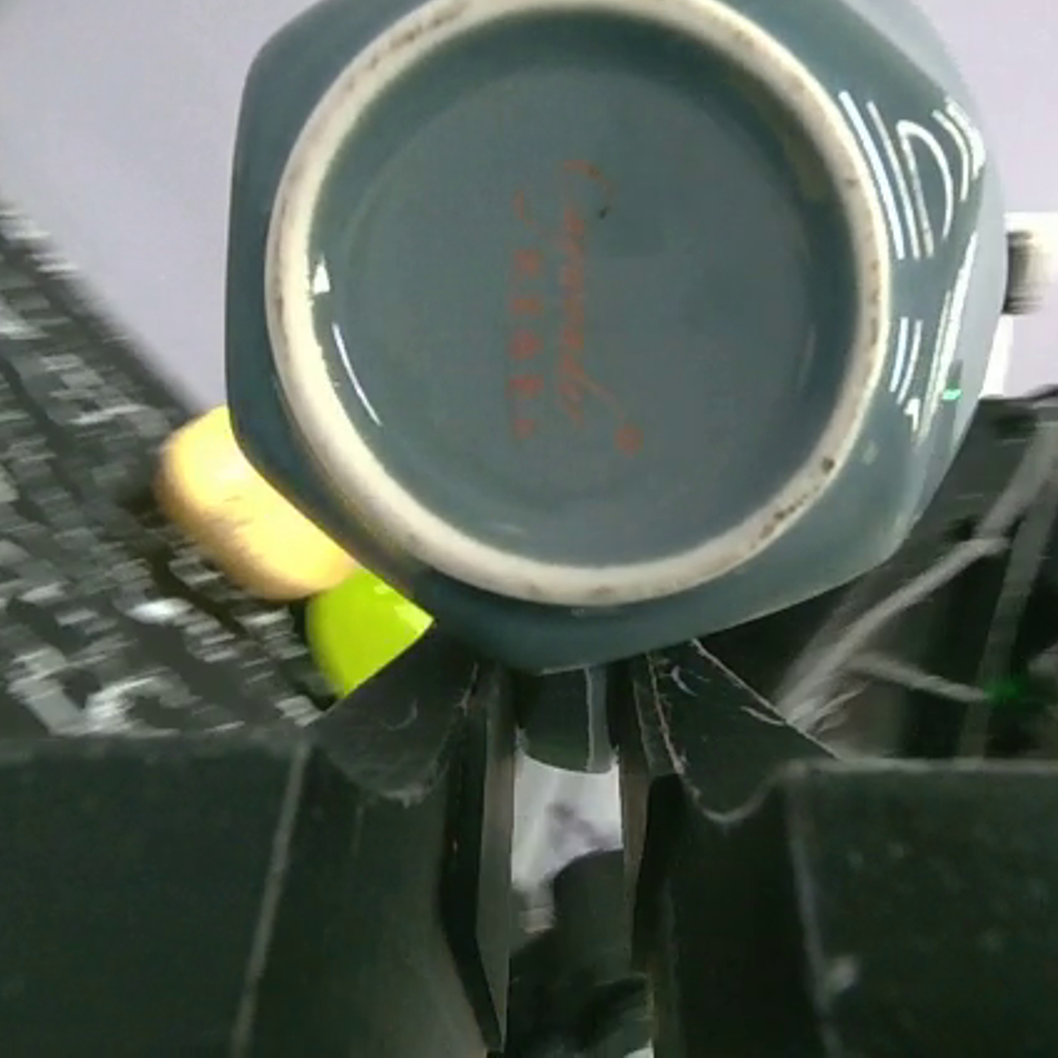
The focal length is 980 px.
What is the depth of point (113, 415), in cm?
65.0
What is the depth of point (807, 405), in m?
0.076
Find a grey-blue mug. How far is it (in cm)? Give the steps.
Location: (620, 215)
Edges: (244, 444), (972, 104)
Size in the image = √((972 − 244)² + (444 − 104)²) = 803 px
True size ≈ 6.5 cm
Distance = focal length × true size ÷ size in the image = 980 × 6.5 ÷ 803 = 7.9 cm
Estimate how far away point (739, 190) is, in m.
0.073
